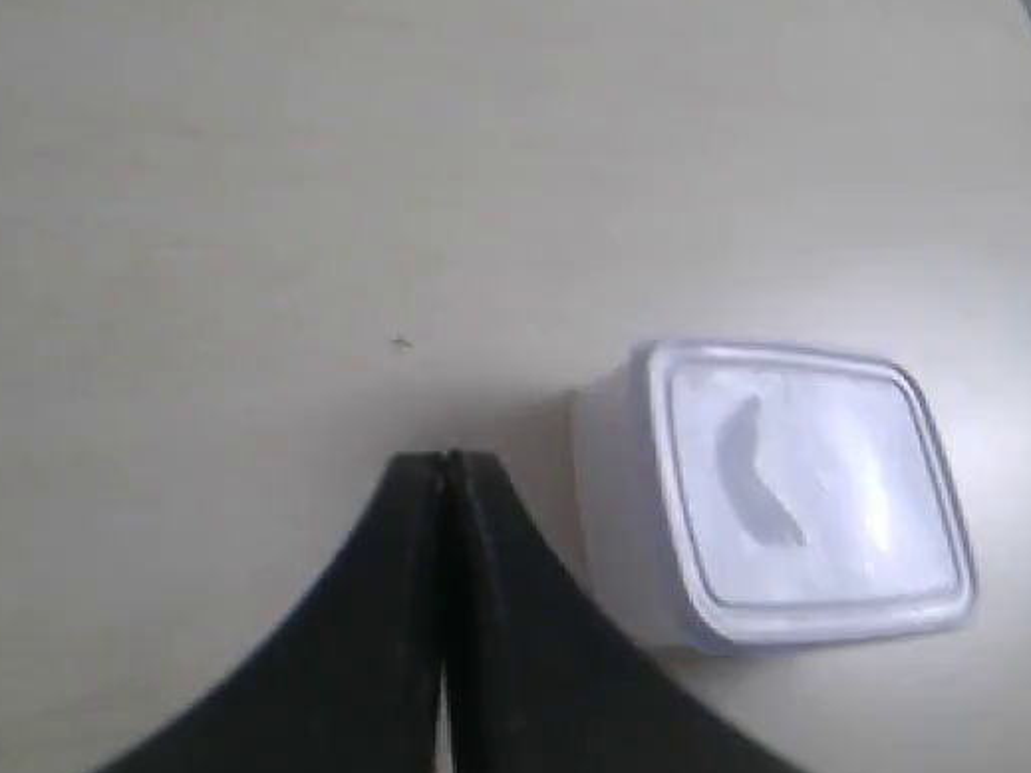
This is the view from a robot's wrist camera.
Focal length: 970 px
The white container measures 124 millimeters across.
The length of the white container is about 179 millimeters.
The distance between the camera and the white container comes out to 414 millimeters.
